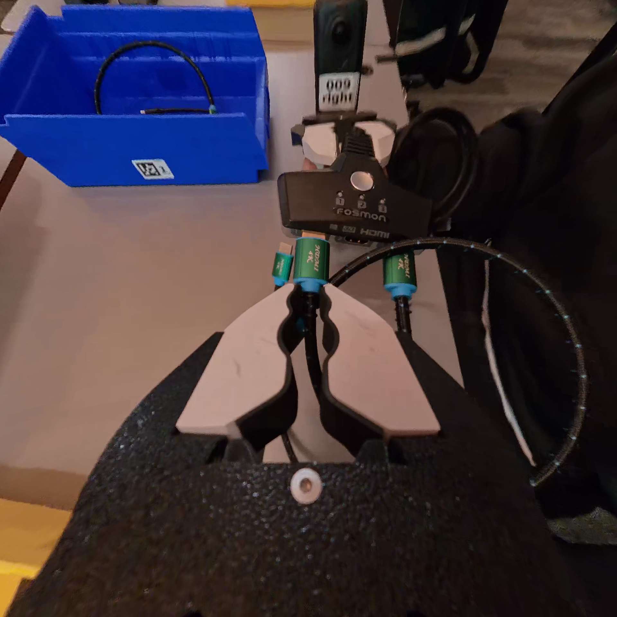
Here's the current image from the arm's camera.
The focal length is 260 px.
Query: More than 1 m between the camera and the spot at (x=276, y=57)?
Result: No
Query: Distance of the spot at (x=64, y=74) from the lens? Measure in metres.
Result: Approximately 0.366 m
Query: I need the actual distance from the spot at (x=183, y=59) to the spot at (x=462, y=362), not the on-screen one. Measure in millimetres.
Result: Approximately 591 mm
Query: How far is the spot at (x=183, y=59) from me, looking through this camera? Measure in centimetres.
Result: Approximately 38.3 cm
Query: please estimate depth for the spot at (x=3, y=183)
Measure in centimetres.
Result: Approximately 36.2 cm
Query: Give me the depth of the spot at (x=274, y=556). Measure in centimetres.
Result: Approximately 4.1 cm
